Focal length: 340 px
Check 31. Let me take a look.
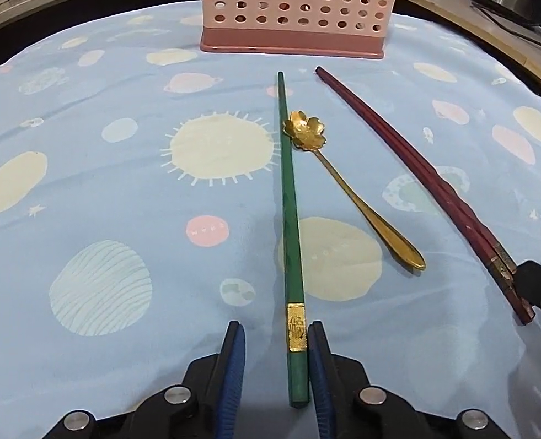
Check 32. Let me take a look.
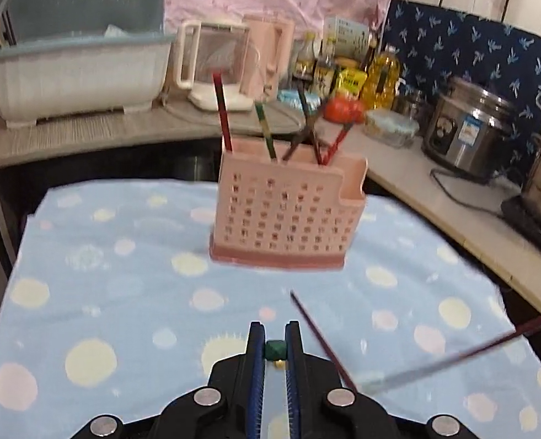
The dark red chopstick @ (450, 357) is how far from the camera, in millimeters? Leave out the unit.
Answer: 348
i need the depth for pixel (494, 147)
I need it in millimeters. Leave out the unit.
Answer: 784
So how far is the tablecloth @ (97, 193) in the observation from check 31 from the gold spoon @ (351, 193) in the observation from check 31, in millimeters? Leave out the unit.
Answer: 136
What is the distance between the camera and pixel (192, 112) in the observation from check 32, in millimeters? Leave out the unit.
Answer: 738
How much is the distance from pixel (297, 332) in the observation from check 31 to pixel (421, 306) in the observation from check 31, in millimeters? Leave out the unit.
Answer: 59
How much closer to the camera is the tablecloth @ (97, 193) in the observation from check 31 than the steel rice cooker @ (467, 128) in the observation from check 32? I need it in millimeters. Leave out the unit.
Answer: 614
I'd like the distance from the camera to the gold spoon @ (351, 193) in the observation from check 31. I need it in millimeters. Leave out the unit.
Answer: 177
